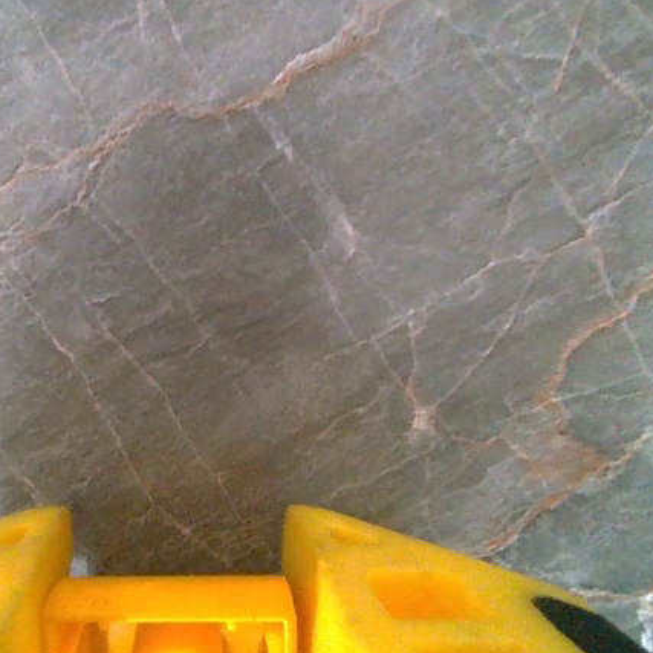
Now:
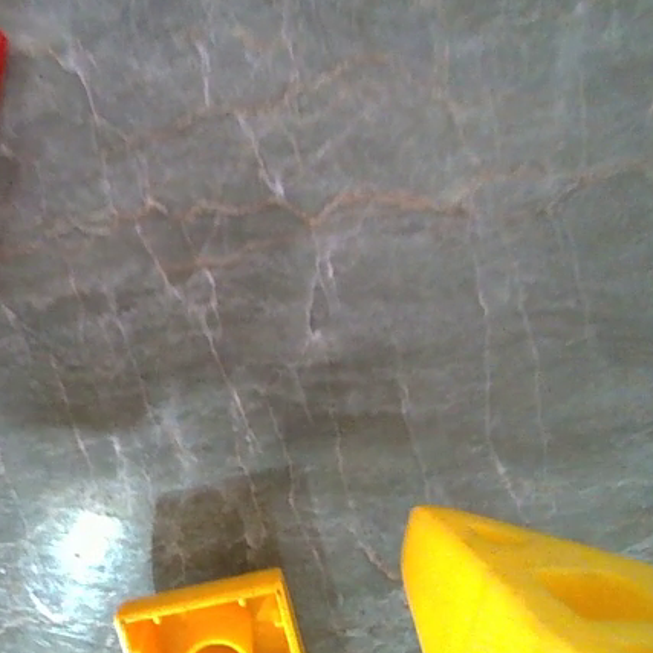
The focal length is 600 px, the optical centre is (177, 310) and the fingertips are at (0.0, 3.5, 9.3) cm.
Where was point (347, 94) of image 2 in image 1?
out of view
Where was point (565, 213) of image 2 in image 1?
[102, 199]
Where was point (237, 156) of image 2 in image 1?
out of view
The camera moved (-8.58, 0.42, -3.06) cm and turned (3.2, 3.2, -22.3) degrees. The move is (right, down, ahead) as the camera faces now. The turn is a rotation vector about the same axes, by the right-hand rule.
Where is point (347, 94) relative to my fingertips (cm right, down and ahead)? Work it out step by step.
In image 1: out of view, so can't triangulate
Estimated depth ~ 11.7 cm
Right of the camera = (x - centre x) * depth / focal length = (347 - 177) * 11.7 / 600 = 3.3 cm
Down from the camera = (y - centre y) * depth / focal length = (94 - 310) * 11.7 / 600 = -4.2 cm
Offset = (right, down, depth) - fingertips = (3.3, -4.2, 11.7) - (0.0, 3.5, 9.3) = (3.3, -7.7, 2.4) cm
Would the fingertips close on that exact spot? no
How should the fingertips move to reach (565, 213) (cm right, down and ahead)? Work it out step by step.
In image 1: (102, 199)
Lens distortion: small
Without the rotation = (102, 199) rotated by (-3.2, -3.2, 22.3) degrees = (111, 205)
Disparity in x = 111 - 565 = -454 px
Pixels from centre = 111 - 177 = -66 px
Depth = (focal length * move right - pixels from centre * move ahead) / disparity = (600 * (-8.58) - (-66) * (-3.06)) / (-454) = (-5148 - 201.96) / (-454) = -5349.96 / (-454) = 11.8 cm
Right of the camera = (x - centre x) * depth / focal length = (565 - 177) * 11.8 / 600 = 7.6 cm
Down from the camera = (y - centre y) * depth / focal length = (213 - 310) * 11.8 / 600 = -1.9 cm
Offset = (right, down, depth) - fingertips = (7.6, -1.9, 11.8) - (0.0, 3.5, 9.3) = (7.6, -5.4, 2.5) cm
Would the fingertips close on that exact spot? no
